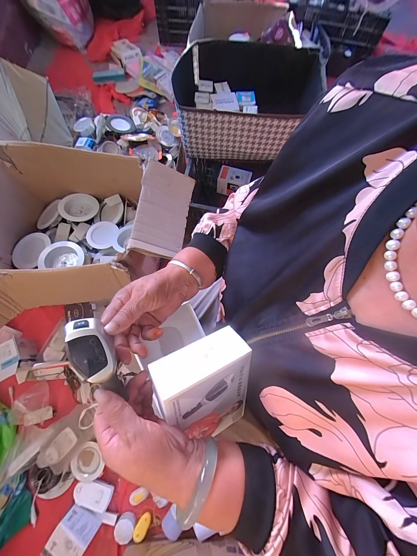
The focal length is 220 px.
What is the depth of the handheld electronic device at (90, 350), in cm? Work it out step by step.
Opposite edges: (90, 317), (91, 383)
Real size ≈ 7.1 cm
Apparent size = √((91 − 90)² + (383 − 317)²) = 66 px
Depth = focal length × real size ÷ apparent size = 220 × 7.1 ÷ 66 = 23.7 cm
